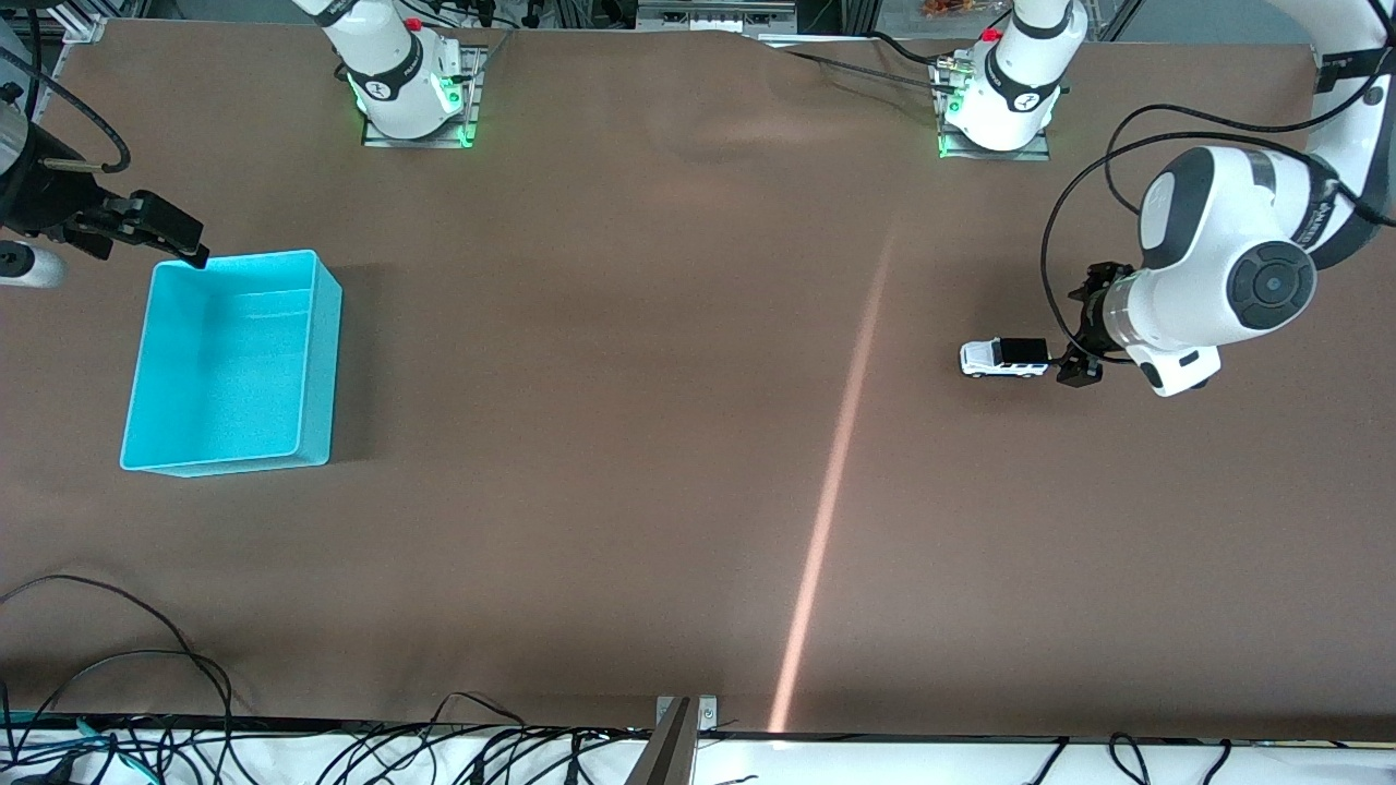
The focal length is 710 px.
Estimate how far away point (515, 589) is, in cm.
100.8
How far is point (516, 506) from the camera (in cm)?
104.8
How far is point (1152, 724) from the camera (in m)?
0.958
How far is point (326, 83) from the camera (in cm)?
127.9
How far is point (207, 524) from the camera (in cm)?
103.9
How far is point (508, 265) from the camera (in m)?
1.176
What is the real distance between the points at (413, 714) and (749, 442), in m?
0.596
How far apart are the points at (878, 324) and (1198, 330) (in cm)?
55.2
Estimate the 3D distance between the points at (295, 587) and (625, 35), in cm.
107.9
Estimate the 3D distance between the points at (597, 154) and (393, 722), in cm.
93.5
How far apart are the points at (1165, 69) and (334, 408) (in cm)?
155.6
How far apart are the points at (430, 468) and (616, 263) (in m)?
0.438
